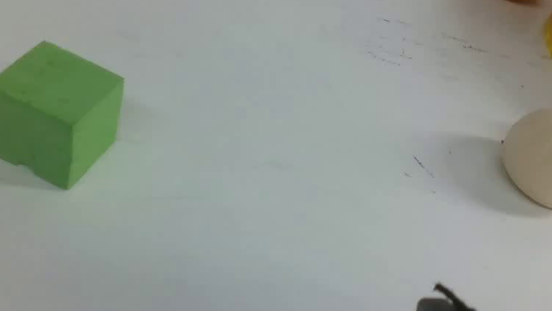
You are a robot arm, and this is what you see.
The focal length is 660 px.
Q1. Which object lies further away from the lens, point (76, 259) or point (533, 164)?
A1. Point (533, 164)

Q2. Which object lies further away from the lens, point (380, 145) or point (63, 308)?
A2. Point (380, 145)

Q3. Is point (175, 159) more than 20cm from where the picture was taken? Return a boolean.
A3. True

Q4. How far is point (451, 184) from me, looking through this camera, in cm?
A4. About 31.5cm

